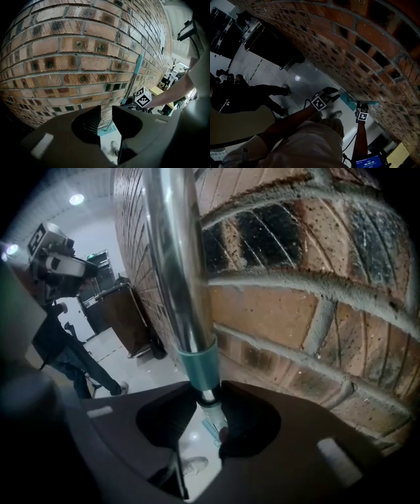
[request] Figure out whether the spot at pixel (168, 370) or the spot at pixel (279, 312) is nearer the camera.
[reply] the spot at pixel (279, 312)
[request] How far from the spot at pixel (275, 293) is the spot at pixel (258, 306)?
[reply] 19 millimeters
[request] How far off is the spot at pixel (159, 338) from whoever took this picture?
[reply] 1264 millimeters
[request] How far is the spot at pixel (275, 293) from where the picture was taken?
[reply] 62 millimeters
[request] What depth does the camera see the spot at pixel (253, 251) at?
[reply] 56 millimeters
